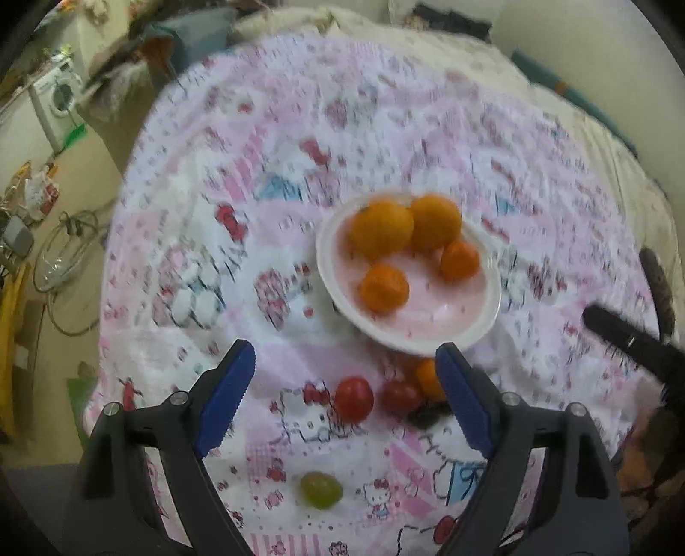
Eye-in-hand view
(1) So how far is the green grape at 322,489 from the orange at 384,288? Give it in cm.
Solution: Approx. 17.0 cm
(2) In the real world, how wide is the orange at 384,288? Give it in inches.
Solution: Approx. 1.7 in
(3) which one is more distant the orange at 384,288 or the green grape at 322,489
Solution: The orange
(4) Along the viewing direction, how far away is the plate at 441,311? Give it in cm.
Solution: Approx. 25.1 cm
